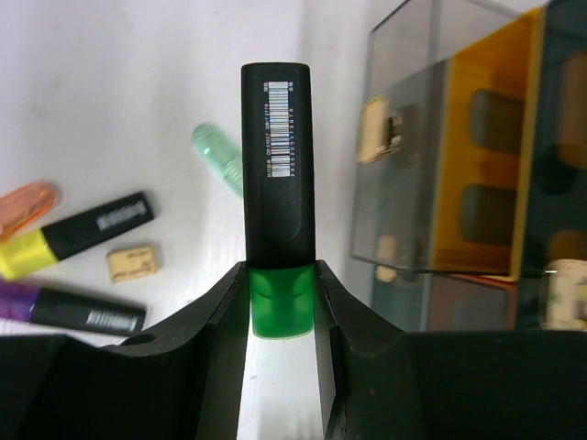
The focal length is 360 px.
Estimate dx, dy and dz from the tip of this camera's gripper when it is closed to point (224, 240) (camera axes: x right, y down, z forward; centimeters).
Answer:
(-5.4, -0.4, 15.4)

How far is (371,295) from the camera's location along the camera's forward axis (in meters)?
0.350

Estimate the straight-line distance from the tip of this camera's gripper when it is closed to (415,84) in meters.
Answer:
0.127

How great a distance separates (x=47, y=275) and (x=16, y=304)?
2.6cm

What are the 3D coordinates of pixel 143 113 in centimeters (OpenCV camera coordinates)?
(-11.8, -8.5, 27.9)

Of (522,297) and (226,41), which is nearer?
(522,297)

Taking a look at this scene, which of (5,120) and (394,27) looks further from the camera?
(5,120)

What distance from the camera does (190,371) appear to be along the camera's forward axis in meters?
0.059

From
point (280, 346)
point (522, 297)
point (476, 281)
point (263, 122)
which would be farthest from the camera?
point (280, 346)

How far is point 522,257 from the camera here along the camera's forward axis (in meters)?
0.205

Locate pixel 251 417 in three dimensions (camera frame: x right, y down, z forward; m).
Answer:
(-0.038, 0.172, 0.317)

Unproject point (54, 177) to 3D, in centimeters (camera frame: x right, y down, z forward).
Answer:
(-17.5, -3.3, 26.0)

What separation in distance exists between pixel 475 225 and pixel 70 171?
0.310 metres

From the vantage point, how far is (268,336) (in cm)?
13.8

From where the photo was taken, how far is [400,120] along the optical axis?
20.8 centimetres

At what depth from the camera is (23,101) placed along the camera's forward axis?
252mm

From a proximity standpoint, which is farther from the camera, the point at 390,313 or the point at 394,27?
the point at 390,313

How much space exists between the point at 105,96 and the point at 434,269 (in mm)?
279

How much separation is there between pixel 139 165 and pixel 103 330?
0.414 feet

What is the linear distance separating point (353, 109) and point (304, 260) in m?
0.243

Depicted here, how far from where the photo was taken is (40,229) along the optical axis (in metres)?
0.248

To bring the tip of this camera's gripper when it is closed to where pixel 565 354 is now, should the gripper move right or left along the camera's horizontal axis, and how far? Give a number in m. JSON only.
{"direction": "right", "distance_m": 0.029}

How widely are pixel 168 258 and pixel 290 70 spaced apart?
211 mm

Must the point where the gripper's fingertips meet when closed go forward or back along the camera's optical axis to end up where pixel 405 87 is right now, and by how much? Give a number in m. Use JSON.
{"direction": "forward", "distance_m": 0.055}

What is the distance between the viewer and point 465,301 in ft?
0.786

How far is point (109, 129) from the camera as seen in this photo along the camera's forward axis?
27.2 centimetres

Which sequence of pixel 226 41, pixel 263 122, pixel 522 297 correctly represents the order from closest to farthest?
pixel 263 122
pixel 522 297
pixel 226 41
